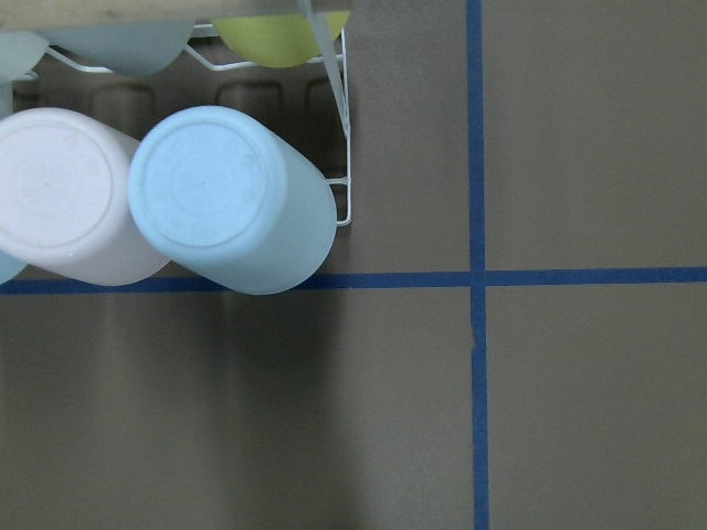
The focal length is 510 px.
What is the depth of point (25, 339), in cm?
34.3
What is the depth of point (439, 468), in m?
0.33
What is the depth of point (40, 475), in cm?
34.2
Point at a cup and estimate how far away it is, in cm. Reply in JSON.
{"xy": [227, 199], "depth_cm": 17.5}
